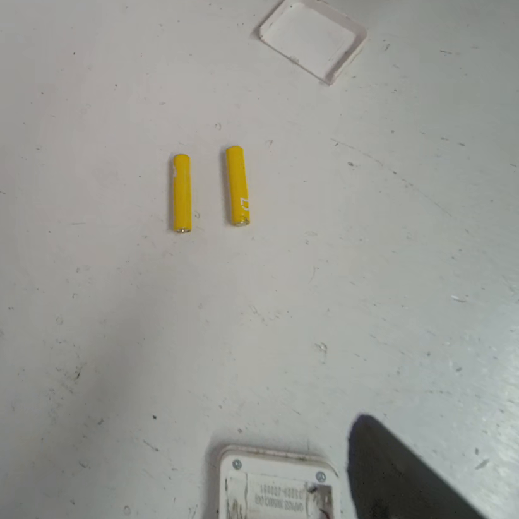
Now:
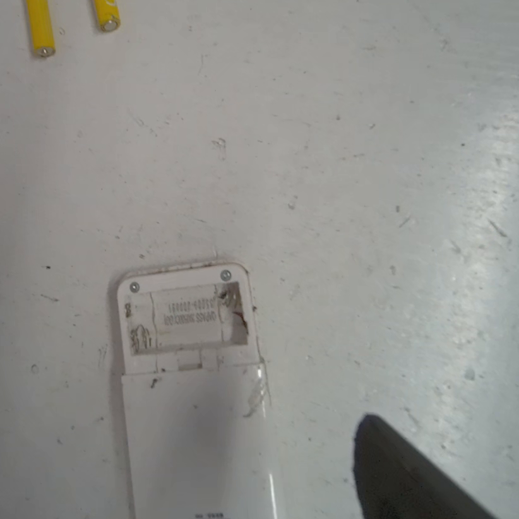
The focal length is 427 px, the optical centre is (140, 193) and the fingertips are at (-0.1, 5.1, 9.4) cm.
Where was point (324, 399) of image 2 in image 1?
out of view
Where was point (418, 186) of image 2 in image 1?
[496, 435]
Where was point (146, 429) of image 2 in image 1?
out of view
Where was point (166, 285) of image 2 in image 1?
[265, 470]
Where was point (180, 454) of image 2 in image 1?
out of view
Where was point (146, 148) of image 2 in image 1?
[257, 334]
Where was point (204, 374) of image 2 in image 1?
out of view
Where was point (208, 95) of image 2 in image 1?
[317, 303]
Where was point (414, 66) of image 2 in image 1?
[499, 327]
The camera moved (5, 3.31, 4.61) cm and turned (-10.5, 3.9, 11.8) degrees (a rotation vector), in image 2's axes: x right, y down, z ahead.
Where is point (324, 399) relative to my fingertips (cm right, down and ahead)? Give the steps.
In image 1: out of view, so can't triangulate
Estimated depth ≈ 16.1 cm
Right of the camera ≈ 6.8 cm
Down from the camera ≈ 7.2 cm
From the fingertips = (right, down, depth) − fingertips = (6.8, 7.2, 16.1) − (-0.1, 5.1, 9.4) = (6.9, 2.1, 6.7) cm
Would the fingertips close on that exact spot? no
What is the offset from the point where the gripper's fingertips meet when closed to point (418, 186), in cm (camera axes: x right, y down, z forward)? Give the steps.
In image 1: (496, 435)
Lens distortion: small, but non-square pixels can throw off triangulation
Estimated depth ≈ 16.2 cm
Right of the camera = (x − centre x) × depth / focal length = (418 − 140) × 16.2 / 427 = 10.5 cm
Down from the camera = (y − centre y) × depth / focal length = (186 − 193) × 16.2 / 427 = -0.3 cm
From the fingertips = (right, down, depth) − fingertips = (10.5, -0.3, 16.2) − (-0.1, 5.1, 9.4) = (10.6, -5.4, 6.8) cm
Would the fingertips close on that exact spot? no
